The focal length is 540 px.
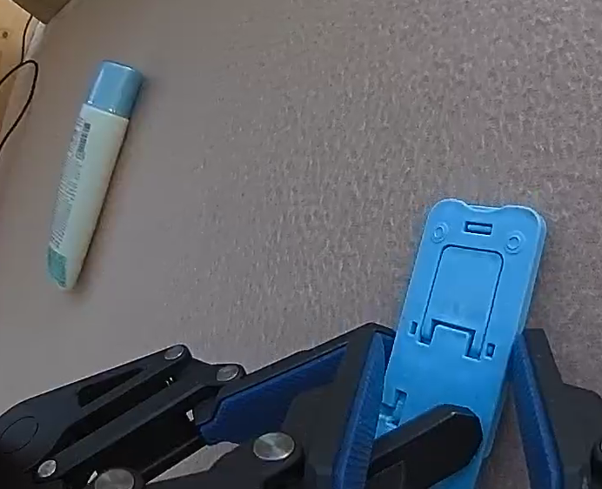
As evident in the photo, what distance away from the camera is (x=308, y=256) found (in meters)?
0.188

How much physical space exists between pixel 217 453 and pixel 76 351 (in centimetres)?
16.7

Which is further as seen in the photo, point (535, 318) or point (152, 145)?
point (152, 145)

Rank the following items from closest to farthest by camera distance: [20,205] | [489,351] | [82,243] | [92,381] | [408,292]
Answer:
[489,351], [408,292], [92,381], [82,243], [20,205]

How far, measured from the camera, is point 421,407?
13.1 centimetres

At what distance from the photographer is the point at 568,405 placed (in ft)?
0.276

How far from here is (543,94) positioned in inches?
5.29

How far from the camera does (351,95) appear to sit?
0.188m

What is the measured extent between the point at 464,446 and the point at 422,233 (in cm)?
6.6

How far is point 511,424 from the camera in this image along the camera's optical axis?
0.126 meters

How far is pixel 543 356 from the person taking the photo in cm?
10.1

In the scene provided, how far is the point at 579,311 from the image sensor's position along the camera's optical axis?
0.388 feet

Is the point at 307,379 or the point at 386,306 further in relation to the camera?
the point at 386,306

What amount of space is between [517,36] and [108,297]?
0.255m

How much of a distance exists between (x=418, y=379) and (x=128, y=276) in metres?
0.197

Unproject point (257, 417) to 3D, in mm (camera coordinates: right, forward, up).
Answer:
(-13, 141, -46)

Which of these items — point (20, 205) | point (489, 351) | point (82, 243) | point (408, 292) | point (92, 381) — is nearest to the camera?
point (489, 351)

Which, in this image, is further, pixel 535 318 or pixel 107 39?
pixel 107 39

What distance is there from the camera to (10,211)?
21.03 inches

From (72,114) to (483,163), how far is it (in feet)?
1.268

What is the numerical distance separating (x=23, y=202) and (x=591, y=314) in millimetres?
521

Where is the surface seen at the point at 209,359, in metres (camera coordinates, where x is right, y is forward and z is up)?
(-0.040, 0.221, -0.048)

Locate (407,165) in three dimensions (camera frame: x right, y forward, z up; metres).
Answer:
(0.033, 0.164, 0.025)
